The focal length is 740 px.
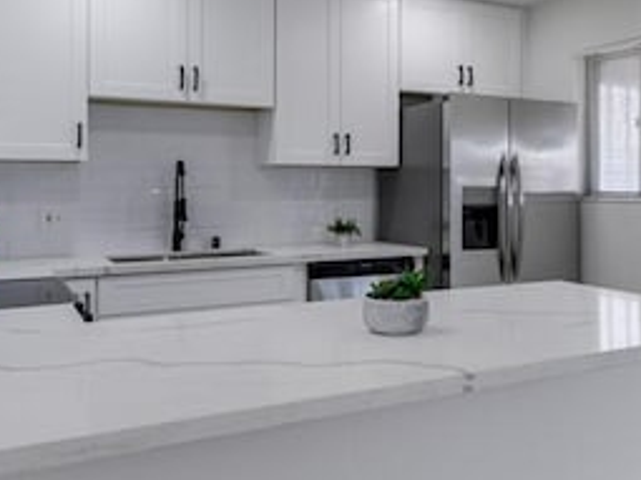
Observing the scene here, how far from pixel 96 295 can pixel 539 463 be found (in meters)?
2.25

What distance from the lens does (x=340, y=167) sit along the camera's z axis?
171 inches

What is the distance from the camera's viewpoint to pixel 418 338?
5.40ft

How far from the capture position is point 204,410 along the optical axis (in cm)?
116

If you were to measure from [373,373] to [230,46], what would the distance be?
283 centimetres

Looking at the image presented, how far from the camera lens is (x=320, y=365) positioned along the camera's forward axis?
142 cm

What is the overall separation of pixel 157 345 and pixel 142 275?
1.91 metres

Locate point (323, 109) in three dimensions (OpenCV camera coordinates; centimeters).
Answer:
(3, -73, 406)

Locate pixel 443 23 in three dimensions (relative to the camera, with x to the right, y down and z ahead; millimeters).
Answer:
(763, -1330, 4352)

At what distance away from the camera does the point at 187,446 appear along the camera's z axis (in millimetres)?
1407

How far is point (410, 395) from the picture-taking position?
1278 mm

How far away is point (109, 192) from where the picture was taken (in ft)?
13.0

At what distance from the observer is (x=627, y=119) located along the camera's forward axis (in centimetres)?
399

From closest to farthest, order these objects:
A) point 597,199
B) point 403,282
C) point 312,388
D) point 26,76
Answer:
point 312,388 → point 403,282 → point 26,76 → point 597,199

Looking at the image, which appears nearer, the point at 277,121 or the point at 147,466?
the point at 147,466

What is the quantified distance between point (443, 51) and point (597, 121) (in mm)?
1027

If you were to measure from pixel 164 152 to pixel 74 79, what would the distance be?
0.65 meters

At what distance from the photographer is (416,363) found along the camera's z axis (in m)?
1.41

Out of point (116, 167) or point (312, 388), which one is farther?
point (116, 167)

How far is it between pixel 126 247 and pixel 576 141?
259 centimetres

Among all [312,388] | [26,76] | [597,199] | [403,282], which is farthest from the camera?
[597,199]

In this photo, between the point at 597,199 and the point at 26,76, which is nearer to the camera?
the point at 26,76

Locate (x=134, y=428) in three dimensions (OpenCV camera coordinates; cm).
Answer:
(-25, 26, 110)
